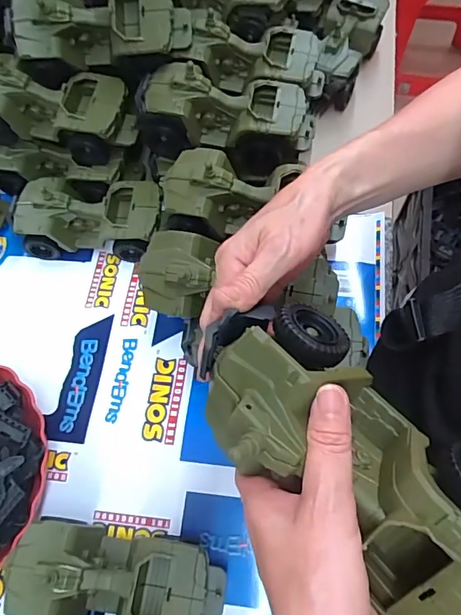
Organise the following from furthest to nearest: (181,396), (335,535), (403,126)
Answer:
(181,396) → (403,126) → (335,535)

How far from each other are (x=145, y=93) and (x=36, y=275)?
0.260 m

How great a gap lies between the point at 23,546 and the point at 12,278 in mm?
320

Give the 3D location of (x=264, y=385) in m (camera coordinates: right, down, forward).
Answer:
(0.017, 0.040, 0.232)

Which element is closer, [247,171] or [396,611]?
[396,611]

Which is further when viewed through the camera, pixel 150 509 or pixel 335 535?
pixel 150 509

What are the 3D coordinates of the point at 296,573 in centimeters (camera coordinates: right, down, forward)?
(2.8, 11.3, 19.1)

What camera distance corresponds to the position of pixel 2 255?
60.0cm

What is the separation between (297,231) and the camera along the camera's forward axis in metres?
0.277

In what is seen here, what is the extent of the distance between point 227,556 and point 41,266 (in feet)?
1.333

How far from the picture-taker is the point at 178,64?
0.510 m

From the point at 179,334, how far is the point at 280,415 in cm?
32.8

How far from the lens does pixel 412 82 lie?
55.09 inches

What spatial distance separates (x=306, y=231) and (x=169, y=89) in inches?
11.81

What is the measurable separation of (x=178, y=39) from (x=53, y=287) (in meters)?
0.325

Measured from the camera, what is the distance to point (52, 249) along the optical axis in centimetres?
56.7

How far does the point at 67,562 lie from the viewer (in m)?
0.399

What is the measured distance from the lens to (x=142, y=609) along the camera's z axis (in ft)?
1.305

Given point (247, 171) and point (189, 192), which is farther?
point (247, 171)

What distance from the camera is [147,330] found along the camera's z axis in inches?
21.50

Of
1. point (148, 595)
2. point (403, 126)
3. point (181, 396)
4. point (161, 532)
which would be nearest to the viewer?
point (403, 126)

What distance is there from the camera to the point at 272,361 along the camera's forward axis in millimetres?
227

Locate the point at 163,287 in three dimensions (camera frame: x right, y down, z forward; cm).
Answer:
(-6.3, -1.8, 43.3)
